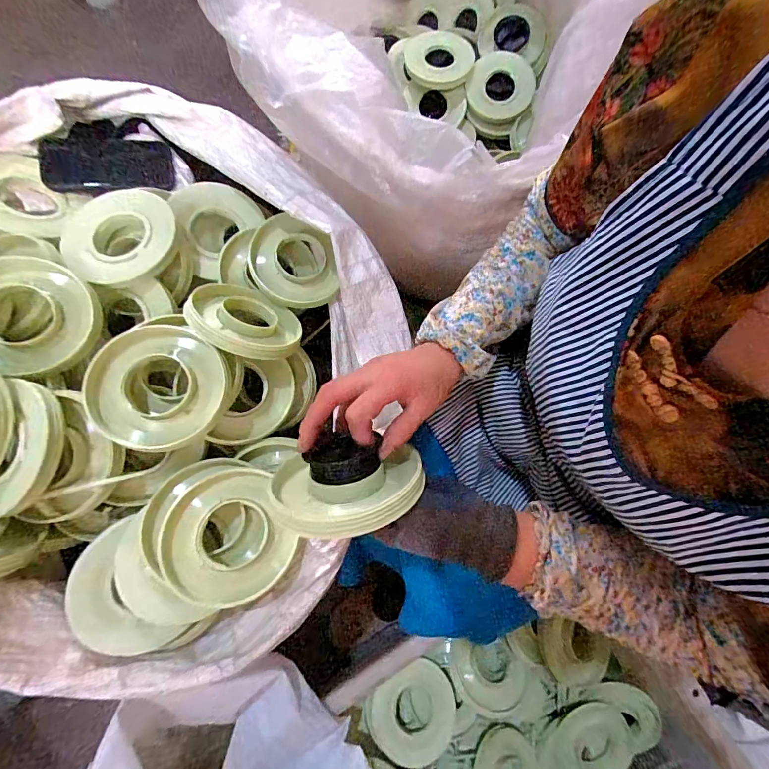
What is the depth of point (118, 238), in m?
0.47
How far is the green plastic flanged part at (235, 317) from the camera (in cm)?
47.4
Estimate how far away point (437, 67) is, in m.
0.77
